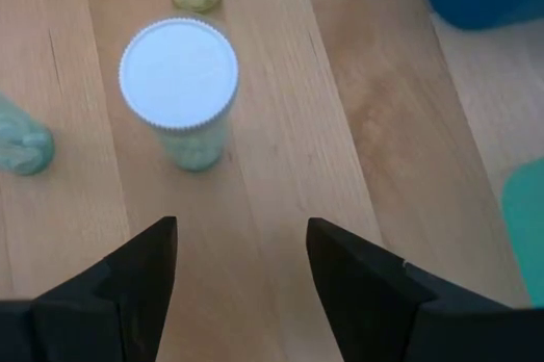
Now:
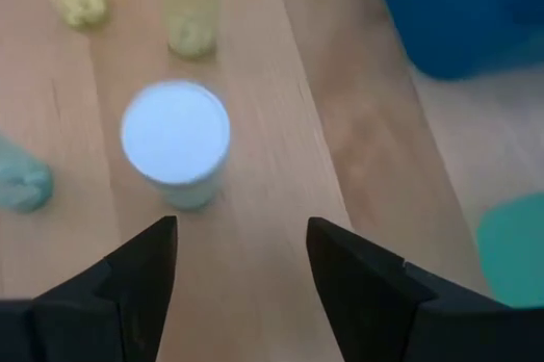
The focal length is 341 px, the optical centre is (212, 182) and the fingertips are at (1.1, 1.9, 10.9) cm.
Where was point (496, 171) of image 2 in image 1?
[525, 128]
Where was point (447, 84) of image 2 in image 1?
[473, 34]
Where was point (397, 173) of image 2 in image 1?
[418, 133]
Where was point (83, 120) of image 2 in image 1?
[83, 78]
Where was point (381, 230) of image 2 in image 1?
[401, 198]
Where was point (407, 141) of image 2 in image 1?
[428, 97]
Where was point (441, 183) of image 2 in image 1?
[464, 143]
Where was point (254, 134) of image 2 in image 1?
[263, 92]
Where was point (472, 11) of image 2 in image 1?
out of view
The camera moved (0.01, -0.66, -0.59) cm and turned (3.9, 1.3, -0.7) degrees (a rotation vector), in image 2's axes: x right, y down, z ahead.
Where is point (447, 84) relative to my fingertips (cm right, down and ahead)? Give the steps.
Match in image 1: (473, 34)
Lens distortion: small
Without the rotation = (473, 34) rotated by (-3.9, -1.3, 0.7) degrees = (456, 66)
Disparity in y = 66 - 84 = -18 px
Pixels from centre = 66 - 182 = -116 px
Depth = (focal length * move down - pixels from centre * move ahead) / disparity = (341 * (-0.66) - (-116) * (-0.59)) / (-18) = (-225.06 - 68.44) / (-18) = -293.5 / (-18) = 16.3 cm
Right of the camera ~ 11.4 cm
Down from the camera ~ -4.7 cm
Offset = (right, down, depth) - fingertips = (11.4, -4.7, 16.3) - (1.1, 1.9, 10.9) = (10.3, -6.6, 5.4) cm
Would closing now pinch that exact spot? no
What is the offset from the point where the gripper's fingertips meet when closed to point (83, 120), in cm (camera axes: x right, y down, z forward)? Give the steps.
Match in image 1: (83, 78)
Lens distortion: small
Without the rotation = (83, 78) rotated by (-3.9, -1.3, 0.7) degrees = (78, 101)
Disparity in y = 101 - 120 = -19 px
Pixels from centre = 101 - 182 = -81 px
Depth = (focal length * move down - pixels from centre * move ahead) / disparity = (341 * (-0.66) - (-81) * (-0.59)) / (-19) = (-225.06 - 47.79) / (-19) = -272.85 / (-19) = 14.4 cm
Right of the camera = (x - centre x) * depth / focal length = (83 - 212) * 14.4 / 341 = -5.4 cm
Down from the camera = (y - centre y) * depth / focal length = (120 - 182) * 14.4 / 341 = -2.6 cm
Offset = (right, down, depth) - fingertips = (-5.4, -2.6, 14.4) - (1.1, 1.9, 10.9) = (-6.5, -4.5, 3.5) cm
Would closing now pinch that exact spot? no
